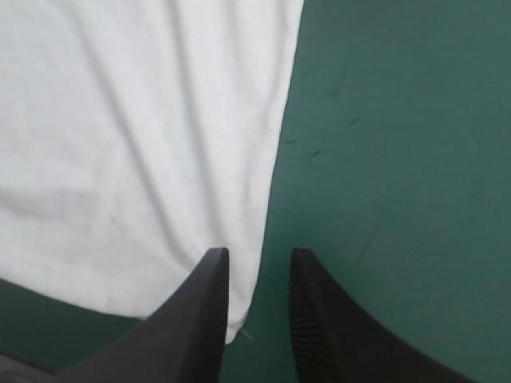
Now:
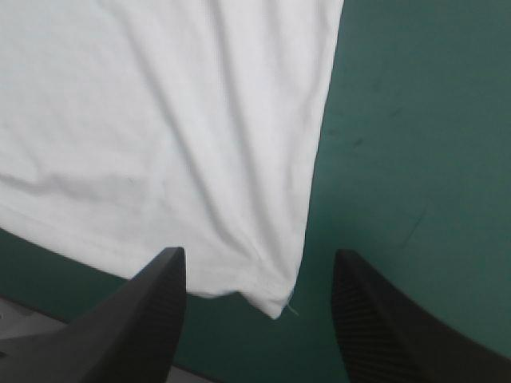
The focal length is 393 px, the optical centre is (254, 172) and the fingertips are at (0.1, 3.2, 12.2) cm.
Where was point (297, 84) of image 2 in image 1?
[256, 90]
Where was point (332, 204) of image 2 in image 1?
[289, 219]
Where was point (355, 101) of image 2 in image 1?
[313, 110]
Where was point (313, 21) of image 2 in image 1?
[273, 22]
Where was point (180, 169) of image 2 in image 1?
[133, 182]
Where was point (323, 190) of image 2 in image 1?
[281, 204]
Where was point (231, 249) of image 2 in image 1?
[185, 269]
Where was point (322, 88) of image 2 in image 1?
[281, 93]
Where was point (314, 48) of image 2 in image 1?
[273, 50]
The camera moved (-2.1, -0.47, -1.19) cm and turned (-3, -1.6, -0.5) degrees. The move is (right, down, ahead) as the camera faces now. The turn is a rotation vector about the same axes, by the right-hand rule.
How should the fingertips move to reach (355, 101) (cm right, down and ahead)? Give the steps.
Same point in image 1: (313, 110)
Lens distortion: small
Without the rotation = (313, 110) rotated by (3, 1.6, 0.5) degrees = (326, 89)
Parallax in x = 326 - 355 = -29 px
Pixels from centre = 326 - 254 = 72 px
Depth = (focal length * move right - pixels from centre * move ahead) / parallax = (393 * (-2.1) - 72 * (-1.19)) / (-29) = (-825.3 - (-85.68)) / (-29) = -739.62 / (-29) = 25.5 cm
Right of the camera = (x - centre x) * depth / focal length = (355 - 254) * 25.5 / 393 = 6.6 cm
Down from the camera = (y - centre y) * depth / focal length = (101 - 172) * 25.5 / 393 = -4.6 cm
Offset = (right, down, depth) - fingertips = (6.6, -4.6, 25.5) - (0.1, 3.2, 12.2) = (6.5, -7.8, 13.3) cm
Would closing now pinch that exact spot? no
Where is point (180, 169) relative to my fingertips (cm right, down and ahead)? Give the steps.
Same point in image 1: (133, 182)
Lens distortion: small
Without the rotation = (133, 182) rotated by (3, 1.6, 0.5) degrees = (145, 160)
Parallax in x = 145 - 180 = -35 px
Pixels from centre = 145 - 254 = -109 px
Depth = (focal length * move right - pixels from centre * move ahead) / parallax = (393 * (-2.1) - (-109) * (-1.19)) / (-35) = (-825.3 - 129.71) / (-35) = -955.01 / (-35) = 27.3 cm
Right of the camera = (x - centre x) * depth / focal length = (180 - 254) * 27.3 / 393 = -5.1 cm
Down from the camera = (y - centre y) * depth / focal length = (169 - 172) * 27.3 / 393 = -0.2 cm
Offset = (right, down, depth) - fingertips = (-5.1, -0.2, 27.3) - (0.1, 3.2, 12.2) = (-5.2, -3.4, 15.1) cm
Would closing now pinch that exact spot? no
